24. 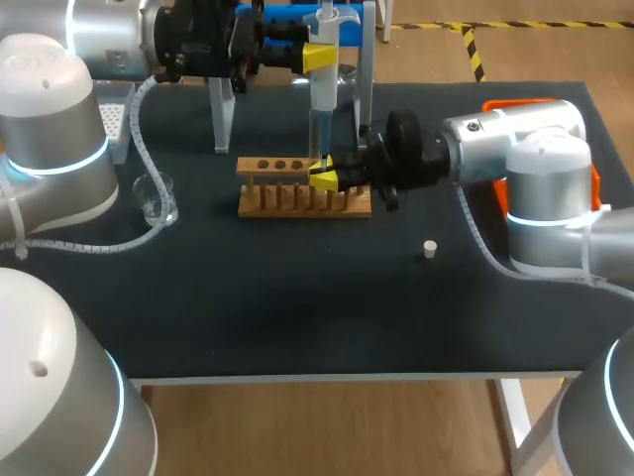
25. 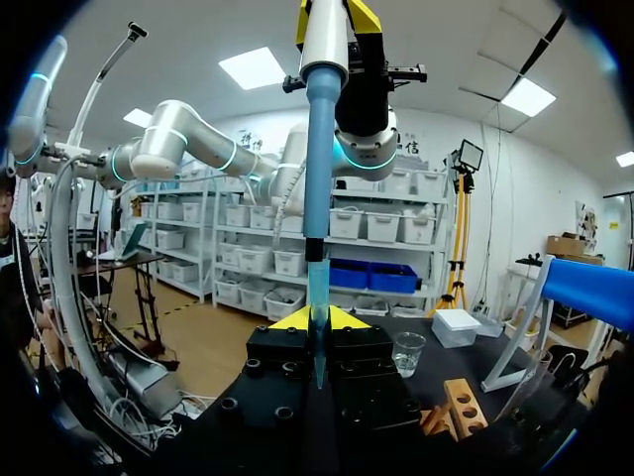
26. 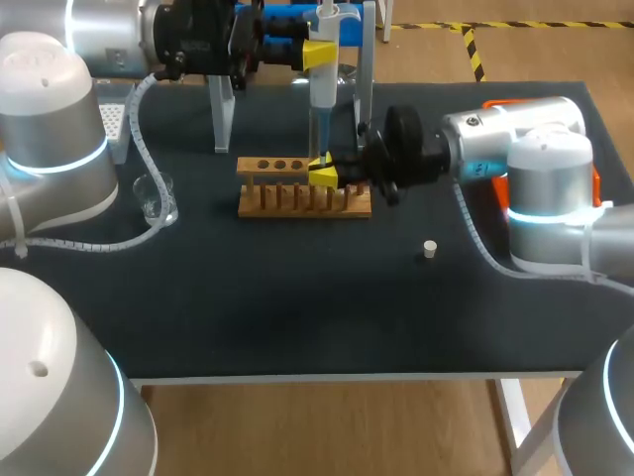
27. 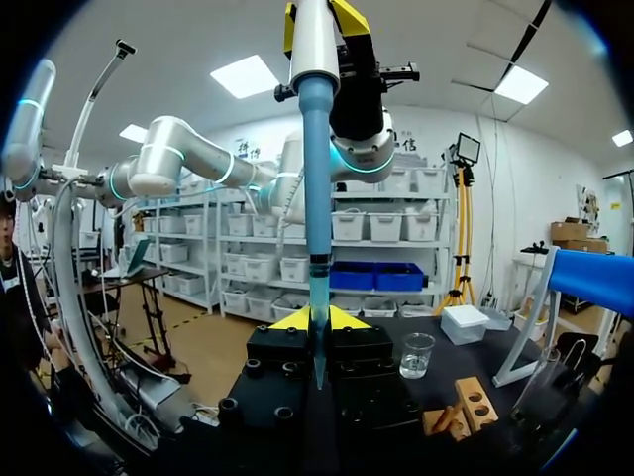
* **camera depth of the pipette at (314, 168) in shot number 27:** 0.08 meters
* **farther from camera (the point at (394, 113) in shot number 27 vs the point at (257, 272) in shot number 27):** the point at (394, 113) in shot number 27
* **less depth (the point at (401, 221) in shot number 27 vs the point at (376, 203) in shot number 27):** the point at (401, 221) in shot number 27
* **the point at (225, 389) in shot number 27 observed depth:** 0.98 meters
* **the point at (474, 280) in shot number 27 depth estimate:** 1.95 meters
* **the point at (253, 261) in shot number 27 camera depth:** 1.89 meters
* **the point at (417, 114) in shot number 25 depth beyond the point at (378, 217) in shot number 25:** 0.48 meters
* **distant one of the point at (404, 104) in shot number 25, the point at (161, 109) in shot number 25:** the point at (404, 104) in shot number 25
